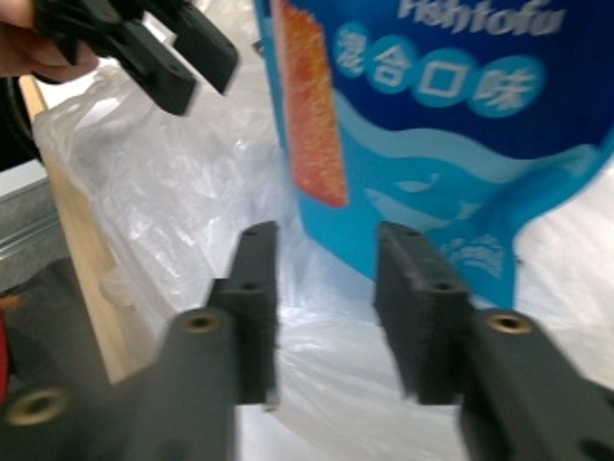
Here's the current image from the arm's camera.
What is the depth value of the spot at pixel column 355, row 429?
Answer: Somewhere near 14.6 centimetres.
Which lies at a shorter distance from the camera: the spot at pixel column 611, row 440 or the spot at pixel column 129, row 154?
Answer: The spot at pixel column 611, row 440 is in front.
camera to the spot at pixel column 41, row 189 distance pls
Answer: Roughly 142.5 centimetres from the viewpoint.
